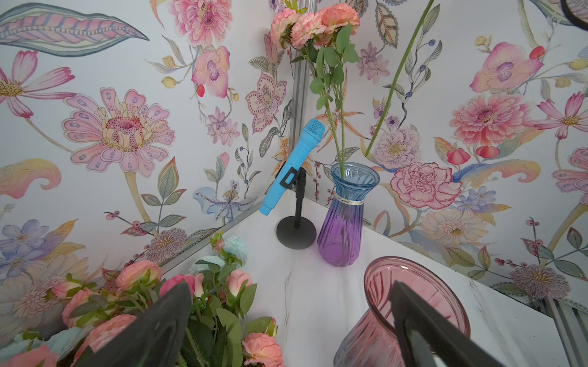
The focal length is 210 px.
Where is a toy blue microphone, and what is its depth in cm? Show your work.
Position in the image: (311, 136)
Edge pixels: (264, 214), (319, 121)
Apparent span = sqrt((319 - 264)^2 + (214 - 121)^2) = 108 px
Physical span: about 22.8 cm
Depth = focal length * physical span / apparent span = 210 * 22.8 / 108 = 44.3 cm
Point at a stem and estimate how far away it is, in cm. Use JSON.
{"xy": [421, 20], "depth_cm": 45.2}
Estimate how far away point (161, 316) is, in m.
0.08
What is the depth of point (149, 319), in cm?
7.1
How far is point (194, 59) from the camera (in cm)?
39.6
